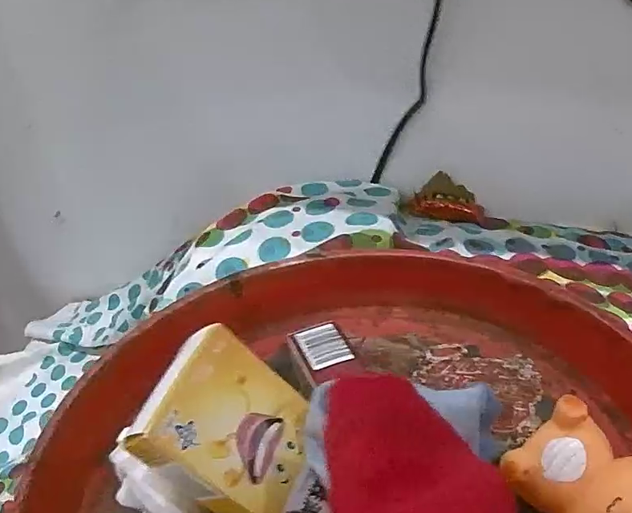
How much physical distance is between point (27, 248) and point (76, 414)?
56.5 centimetres

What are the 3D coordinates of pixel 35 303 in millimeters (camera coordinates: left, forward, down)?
(482, 747, 45)

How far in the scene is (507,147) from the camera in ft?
1.30

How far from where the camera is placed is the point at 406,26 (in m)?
0.38

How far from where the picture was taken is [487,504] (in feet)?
0.31

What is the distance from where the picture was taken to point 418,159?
1.413 ft

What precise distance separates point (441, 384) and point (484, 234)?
0.18m

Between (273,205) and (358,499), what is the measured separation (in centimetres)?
33.9

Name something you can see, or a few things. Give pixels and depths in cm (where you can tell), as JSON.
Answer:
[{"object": "blue-grey sock", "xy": [476, 410]}, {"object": "orange toy", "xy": [620, 494], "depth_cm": 13.4}, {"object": "yellow box", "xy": [231, 446], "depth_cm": 15.9}]

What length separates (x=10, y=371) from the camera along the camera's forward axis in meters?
0.55

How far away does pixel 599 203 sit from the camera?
15.13 inches

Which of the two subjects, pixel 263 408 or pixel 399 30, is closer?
pixel 263 408

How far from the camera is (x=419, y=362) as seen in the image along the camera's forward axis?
0.27 m

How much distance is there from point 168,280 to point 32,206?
36.3 cm

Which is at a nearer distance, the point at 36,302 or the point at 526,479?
the point at 526,479

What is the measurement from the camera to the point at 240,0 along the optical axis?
40.8cm

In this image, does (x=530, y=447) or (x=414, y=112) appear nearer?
(x=530, y=447)

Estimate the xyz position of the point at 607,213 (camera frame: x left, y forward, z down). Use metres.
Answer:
(-0.252, 0.384, -0.051)
